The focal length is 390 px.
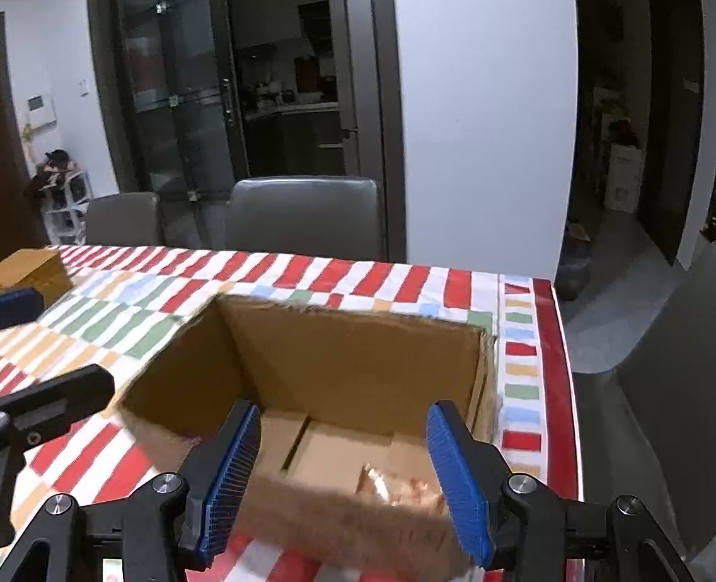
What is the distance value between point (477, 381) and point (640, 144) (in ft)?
11.424

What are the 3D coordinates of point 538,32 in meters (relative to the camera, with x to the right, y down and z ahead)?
(0.578, -0.821, 0.934)

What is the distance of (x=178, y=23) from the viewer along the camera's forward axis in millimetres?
1344

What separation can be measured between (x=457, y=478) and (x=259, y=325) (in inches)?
10.44

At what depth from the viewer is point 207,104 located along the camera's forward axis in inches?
60.84

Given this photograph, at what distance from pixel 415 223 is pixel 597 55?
10.618 feet

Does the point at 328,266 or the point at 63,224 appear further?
the point at 63,224

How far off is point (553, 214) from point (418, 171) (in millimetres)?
510

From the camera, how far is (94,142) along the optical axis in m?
1.706

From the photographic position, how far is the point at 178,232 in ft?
6.621

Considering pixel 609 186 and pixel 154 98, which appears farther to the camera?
pixel 609 186

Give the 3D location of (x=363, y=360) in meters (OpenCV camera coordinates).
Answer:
(0.005, 0.056, 0.314)

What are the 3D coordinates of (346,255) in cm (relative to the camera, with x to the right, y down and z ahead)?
(-2.4, -7.2, 79.1)

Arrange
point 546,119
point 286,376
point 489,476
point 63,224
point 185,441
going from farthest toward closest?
point 63,224 → point 546,119 → point 286,376 → point 185,441 → point 489,476

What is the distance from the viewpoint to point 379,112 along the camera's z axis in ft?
4.391

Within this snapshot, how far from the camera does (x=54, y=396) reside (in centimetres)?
9.3

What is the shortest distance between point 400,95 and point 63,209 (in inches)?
76.69

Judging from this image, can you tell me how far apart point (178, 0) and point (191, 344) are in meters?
1.822

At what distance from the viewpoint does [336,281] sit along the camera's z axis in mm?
636

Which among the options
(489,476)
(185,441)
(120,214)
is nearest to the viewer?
(489,476)

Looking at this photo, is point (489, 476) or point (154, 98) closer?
point (489, 476)

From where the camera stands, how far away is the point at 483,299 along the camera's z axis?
1.846 ft

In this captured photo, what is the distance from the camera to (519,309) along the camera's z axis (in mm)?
535
